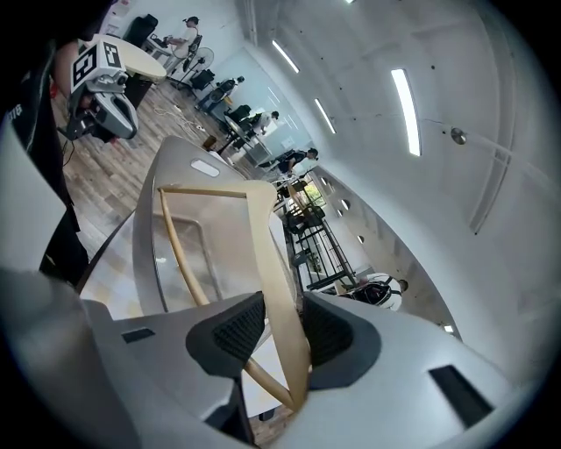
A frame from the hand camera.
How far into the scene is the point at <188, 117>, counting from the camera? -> 2.14 m
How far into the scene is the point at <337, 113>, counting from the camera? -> 4.15 m
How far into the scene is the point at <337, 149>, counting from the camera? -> 5.73 m
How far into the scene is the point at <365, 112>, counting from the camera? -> 2.92 m
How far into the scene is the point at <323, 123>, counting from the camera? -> 4.93 m
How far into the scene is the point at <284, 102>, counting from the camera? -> 4.42 m
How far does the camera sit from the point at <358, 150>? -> 4.63 m
